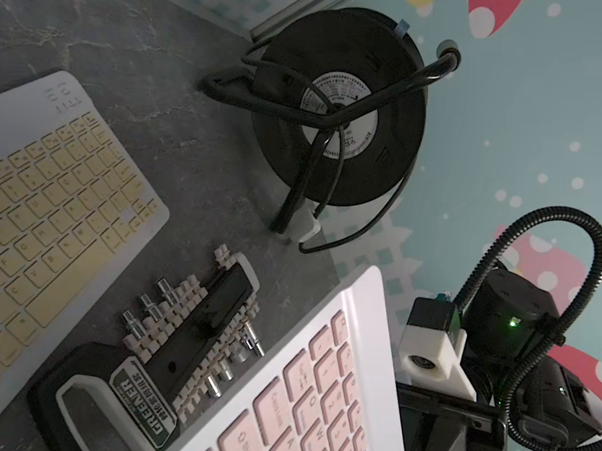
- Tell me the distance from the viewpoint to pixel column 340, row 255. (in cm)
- 84.6 cm
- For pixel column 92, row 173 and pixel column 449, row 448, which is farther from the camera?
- Pixel column 92, row 173
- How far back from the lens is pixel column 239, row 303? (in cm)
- 48.1 cm
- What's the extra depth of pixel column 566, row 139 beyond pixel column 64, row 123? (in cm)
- 28.9 cm
